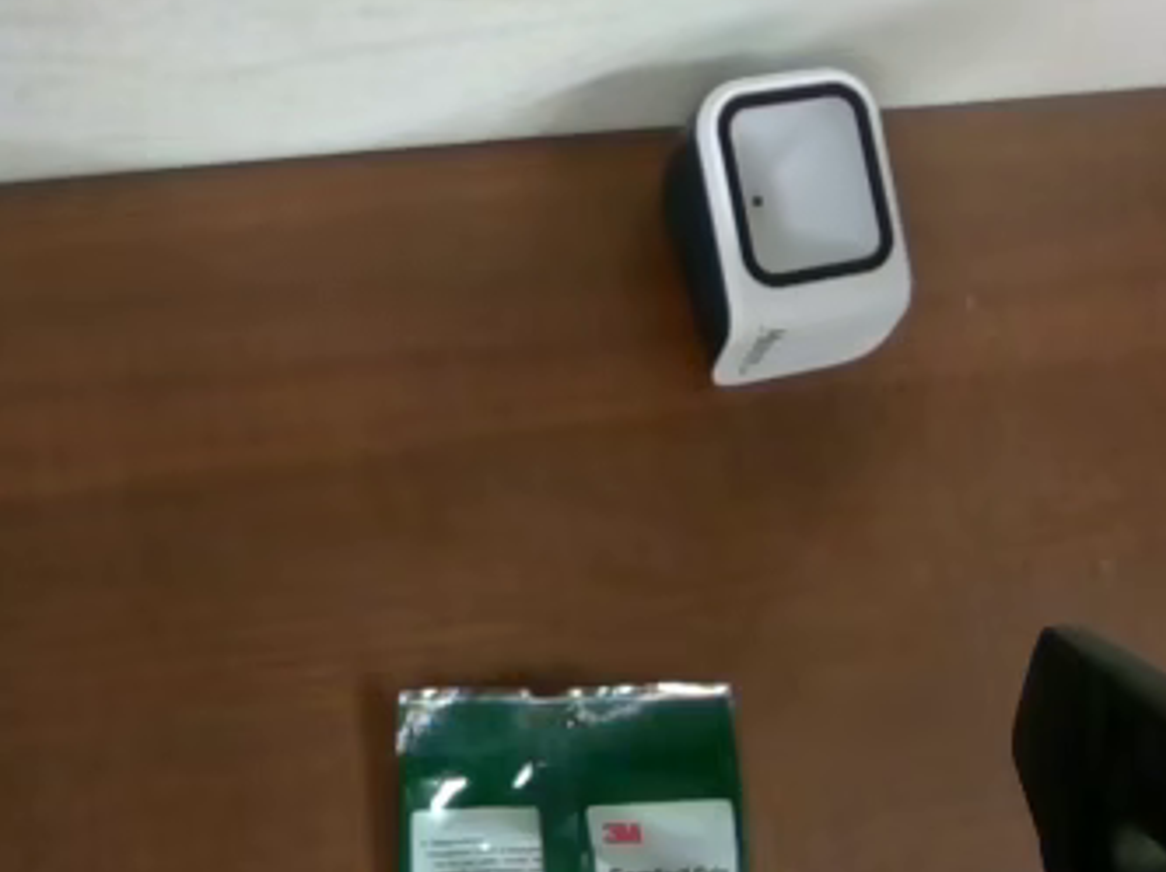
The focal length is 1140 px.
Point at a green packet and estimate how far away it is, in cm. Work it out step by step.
Location: (568, 789)
Endpoints: (402, 811), (741, 802)
Span in pixels = √((741 − 402)² + (811 − 802)²) = 339 px
Physical span ≈ 13.8 cm
Distance = focal length × physical span ÷ span in pixels = 1140 × 13.8 ÷ 339 = 46.4 cm
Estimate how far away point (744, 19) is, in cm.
51.4
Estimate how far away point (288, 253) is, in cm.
53.9
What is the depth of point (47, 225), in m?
0.53
